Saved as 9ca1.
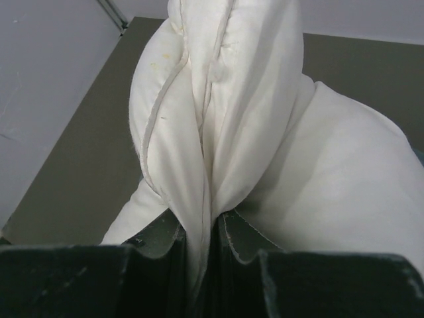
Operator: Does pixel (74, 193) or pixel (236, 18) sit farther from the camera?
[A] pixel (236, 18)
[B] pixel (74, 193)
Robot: B
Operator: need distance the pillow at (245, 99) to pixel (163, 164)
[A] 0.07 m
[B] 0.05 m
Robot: B
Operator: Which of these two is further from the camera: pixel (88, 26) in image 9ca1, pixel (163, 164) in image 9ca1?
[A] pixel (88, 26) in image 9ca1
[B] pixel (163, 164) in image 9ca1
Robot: A
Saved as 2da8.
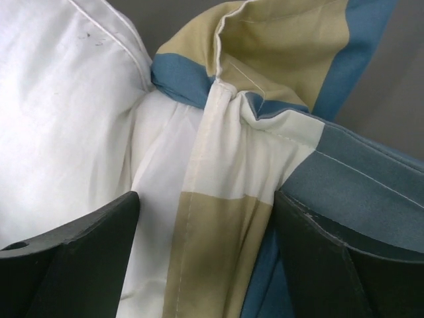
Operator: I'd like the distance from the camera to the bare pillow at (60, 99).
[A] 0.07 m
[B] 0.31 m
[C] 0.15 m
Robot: C
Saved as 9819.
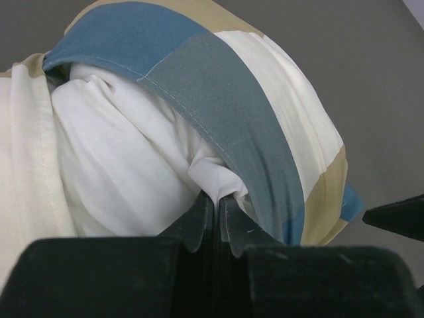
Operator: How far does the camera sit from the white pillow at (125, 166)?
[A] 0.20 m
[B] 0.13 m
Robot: B
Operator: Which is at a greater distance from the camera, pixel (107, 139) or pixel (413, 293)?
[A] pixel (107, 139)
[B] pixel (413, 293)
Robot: A
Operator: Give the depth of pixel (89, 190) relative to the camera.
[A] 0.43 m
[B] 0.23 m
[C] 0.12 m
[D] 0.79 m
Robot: C
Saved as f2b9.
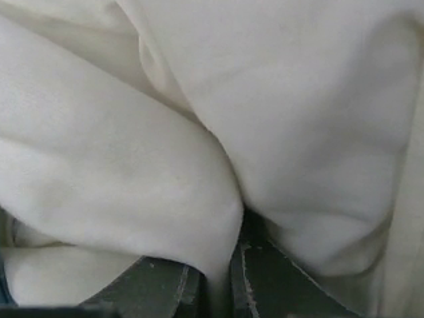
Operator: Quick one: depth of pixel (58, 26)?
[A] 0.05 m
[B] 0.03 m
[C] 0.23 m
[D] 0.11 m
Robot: D
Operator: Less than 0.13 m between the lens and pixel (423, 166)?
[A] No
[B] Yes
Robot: B
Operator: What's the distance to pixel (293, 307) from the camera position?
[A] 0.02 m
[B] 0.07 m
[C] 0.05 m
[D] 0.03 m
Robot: B
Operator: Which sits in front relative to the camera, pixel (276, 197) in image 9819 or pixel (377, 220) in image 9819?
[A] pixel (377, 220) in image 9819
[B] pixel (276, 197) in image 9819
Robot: B
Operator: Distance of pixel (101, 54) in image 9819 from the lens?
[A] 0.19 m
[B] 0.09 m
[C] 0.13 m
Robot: C
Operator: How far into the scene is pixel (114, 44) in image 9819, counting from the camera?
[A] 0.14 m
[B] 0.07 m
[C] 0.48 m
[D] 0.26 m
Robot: A
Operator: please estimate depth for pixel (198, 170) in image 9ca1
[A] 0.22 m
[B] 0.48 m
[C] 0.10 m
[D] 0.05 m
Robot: C
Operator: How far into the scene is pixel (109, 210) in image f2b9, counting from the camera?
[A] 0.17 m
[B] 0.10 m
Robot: B
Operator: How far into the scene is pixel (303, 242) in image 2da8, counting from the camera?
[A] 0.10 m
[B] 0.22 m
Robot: A
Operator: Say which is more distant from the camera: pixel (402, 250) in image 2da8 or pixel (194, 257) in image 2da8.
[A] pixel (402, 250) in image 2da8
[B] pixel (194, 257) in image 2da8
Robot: B
